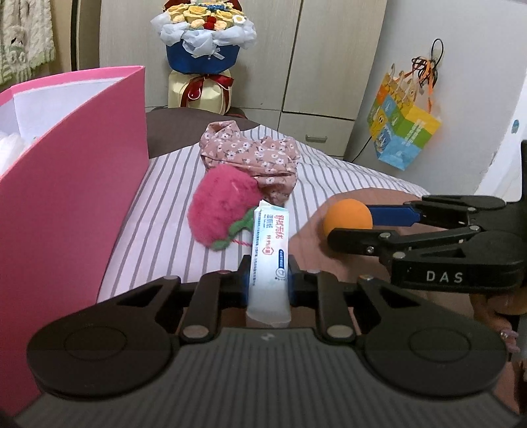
the pink fluffy ball at (227, 192) longest dimension ... 0.057 meters
depth at the white tissue pack at (267, 307) ... 0.110 meters
width of the pink fluffy ball at (227, 192) in scene ... 0.037 meters
less depth (the orange egg-shaped sponge at (348, 213) vs the pink box at (66, 195)) ... the pink box
